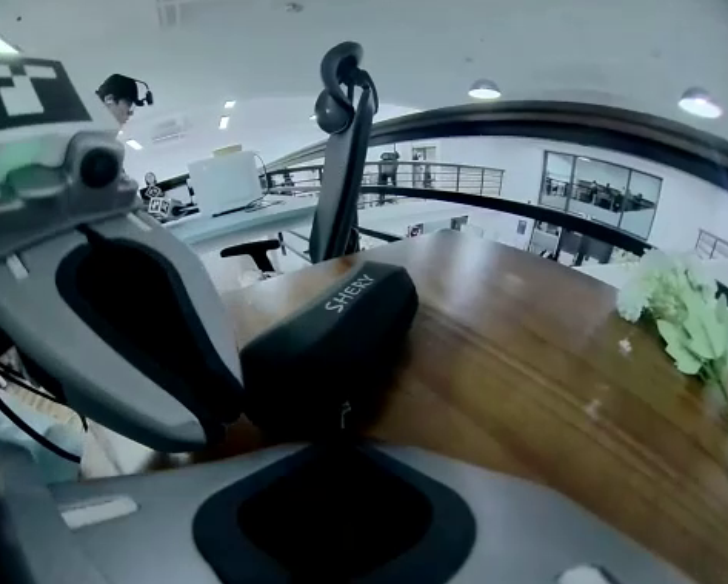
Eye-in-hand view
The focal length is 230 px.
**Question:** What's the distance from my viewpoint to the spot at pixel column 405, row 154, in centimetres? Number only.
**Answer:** 455.2

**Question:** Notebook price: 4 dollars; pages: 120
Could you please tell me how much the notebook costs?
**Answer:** 4 dollars

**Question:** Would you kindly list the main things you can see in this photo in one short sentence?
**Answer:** I can see a black case, some flowers, a brown tabletop, parts of a gripper, railings, ceiling lights and a person in dark headgear.

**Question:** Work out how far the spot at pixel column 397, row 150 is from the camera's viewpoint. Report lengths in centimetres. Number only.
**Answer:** 449.5

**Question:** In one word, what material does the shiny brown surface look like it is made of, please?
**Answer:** Wood

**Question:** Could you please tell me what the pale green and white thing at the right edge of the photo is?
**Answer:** A bunch of flowers

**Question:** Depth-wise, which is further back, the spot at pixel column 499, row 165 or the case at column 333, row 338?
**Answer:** spot at pixel column 499, row 165

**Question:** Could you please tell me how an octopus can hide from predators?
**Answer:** An octopus can change its skin colour and texture to blend in with its surroundings.

